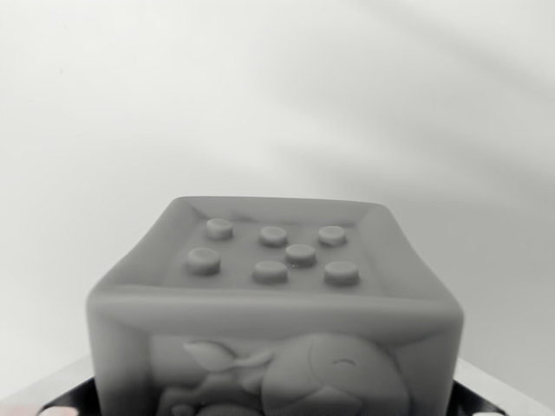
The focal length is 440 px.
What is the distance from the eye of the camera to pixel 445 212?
0.748 feet

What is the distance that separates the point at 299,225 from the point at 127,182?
5.86 inches

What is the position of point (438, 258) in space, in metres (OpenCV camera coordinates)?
(0.082, 0.026, 0.235)

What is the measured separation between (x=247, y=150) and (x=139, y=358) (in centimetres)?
15.7

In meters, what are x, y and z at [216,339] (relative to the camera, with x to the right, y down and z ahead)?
(-0.011, 0.020, 0.069)

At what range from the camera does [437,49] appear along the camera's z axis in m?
0.205

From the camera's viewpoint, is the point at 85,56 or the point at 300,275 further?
the point at 85,56

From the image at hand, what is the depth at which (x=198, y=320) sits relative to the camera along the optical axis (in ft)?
0.222

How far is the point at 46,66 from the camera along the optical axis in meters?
0.207

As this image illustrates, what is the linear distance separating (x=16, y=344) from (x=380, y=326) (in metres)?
0.252

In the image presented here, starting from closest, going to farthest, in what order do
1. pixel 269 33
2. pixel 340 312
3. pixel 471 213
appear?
pixel 340 312, pixel 269 33, pixel 471 213

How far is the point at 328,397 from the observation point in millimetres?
70

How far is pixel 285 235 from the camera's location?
9.1 centimetres

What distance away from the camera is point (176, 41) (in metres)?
0.204

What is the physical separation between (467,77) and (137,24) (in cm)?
15.5

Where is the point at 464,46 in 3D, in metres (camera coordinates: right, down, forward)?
(0.083, -0.076, 0.205)

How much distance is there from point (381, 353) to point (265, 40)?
0.170 metres

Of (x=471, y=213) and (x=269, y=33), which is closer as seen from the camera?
(x=269, y=33)

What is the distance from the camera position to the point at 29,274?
23.7cm

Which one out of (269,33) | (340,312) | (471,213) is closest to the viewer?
(340,312)

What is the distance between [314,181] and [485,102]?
90 millimetres

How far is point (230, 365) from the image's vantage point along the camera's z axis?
0.070 meters

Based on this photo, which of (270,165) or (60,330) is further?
(60,330)
